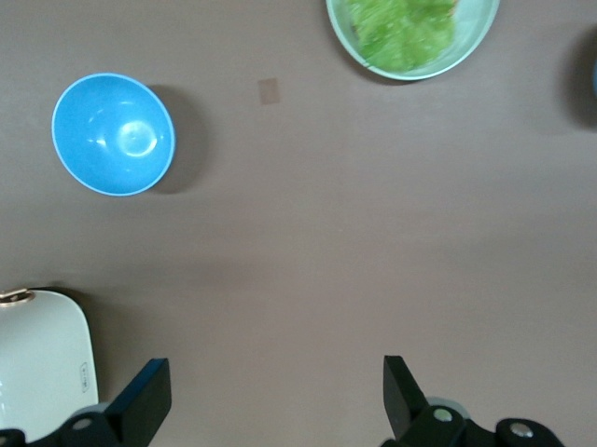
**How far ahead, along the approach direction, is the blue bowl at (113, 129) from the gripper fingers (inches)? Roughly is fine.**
12 in

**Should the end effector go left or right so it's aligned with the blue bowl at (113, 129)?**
left

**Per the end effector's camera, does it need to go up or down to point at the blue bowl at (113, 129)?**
up

